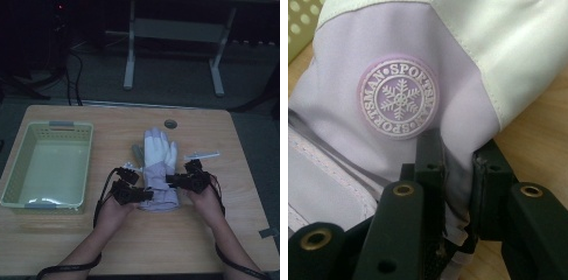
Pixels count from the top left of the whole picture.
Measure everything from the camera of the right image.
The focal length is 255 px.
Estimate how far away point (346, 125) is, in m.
0.093
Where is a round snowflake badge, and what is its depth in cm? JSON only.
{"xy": [399, 96], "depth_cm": 8.7}
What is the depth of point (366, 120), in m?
0.090
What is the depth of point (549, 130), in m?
0.158
